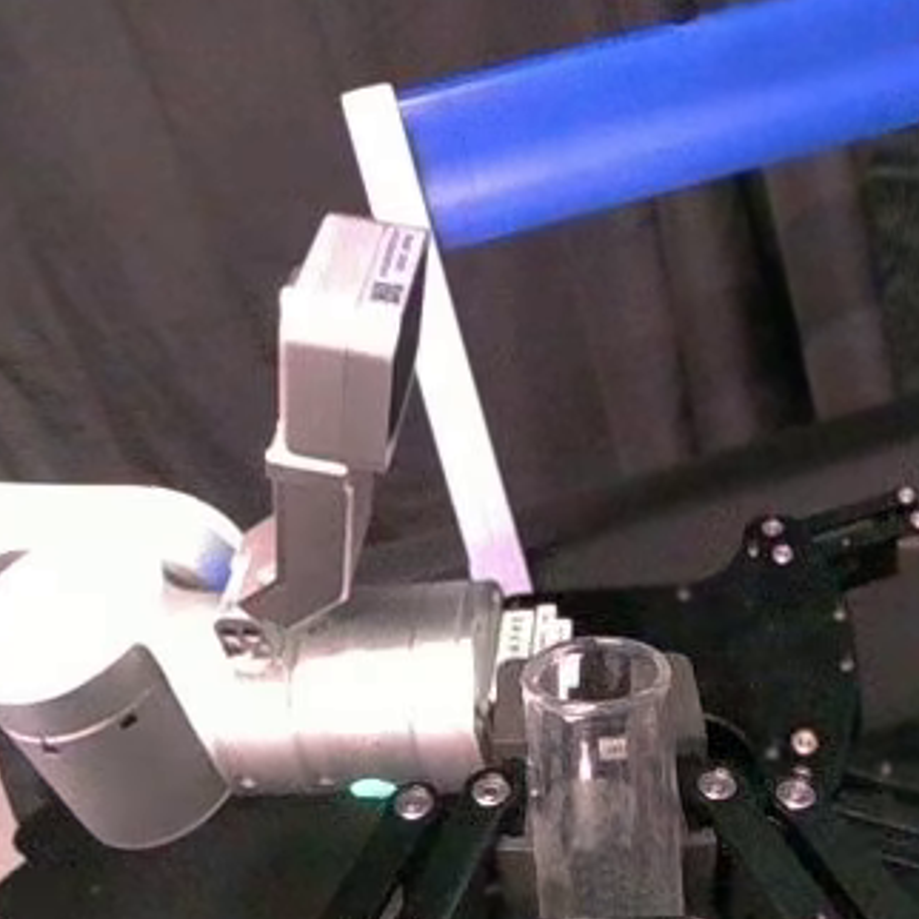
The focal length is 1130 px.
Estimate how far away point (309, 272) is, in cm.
22.9
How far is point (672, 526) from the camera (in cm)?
62.5
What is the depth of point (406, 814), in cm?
14.3
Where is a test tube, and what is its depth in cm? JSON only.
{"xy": [626, 834], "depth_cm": 13.9}
